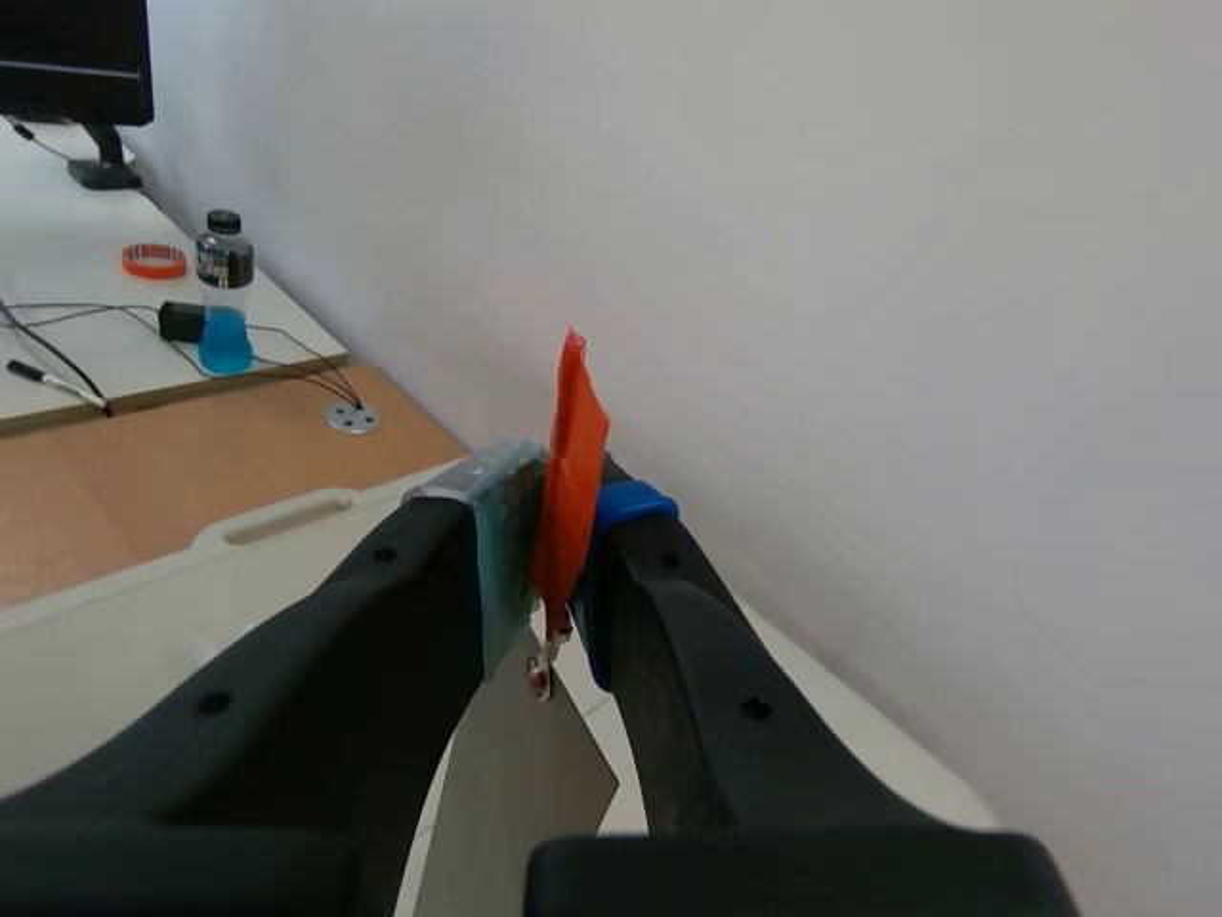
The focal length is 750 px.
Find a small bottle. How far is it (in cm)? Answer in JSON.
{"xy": [222, 253], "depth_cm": 96.1}
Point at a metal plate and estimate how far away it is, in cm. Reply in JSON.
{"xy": [350, 419], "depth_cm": 107.4}
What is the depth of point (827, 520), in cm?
74.9
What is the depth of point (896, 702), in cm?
75.5
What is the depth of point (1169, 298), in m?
0.519
